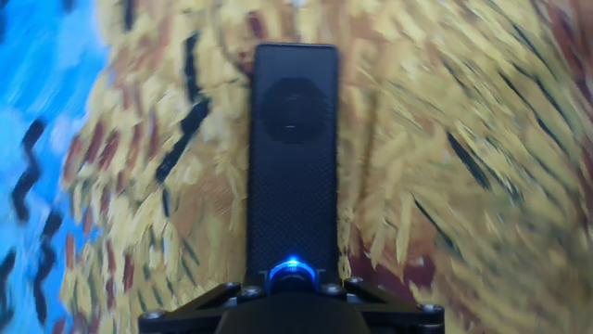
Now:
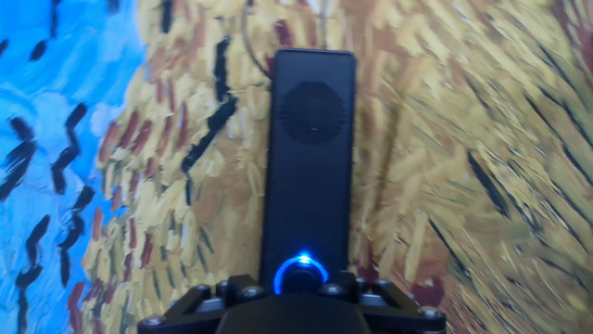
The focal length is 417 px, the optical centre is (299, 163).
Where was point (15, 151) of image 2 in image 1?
out of view
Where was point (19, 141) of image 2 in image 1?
out of view
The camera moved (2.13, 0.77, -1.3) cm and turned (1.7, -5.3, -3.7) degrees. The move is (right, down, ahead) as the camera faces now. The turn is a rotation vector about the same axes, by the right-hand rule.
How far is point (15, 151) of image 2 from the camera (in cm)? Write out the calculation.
Same point in image 1: out of view, so can't triangulate
Depth ≈ 32.1 cm
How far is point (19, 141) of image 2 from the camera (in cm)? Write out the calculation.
Same point in image 1: out of view, so can't triangulate
Depth ≈ 32.2 cm
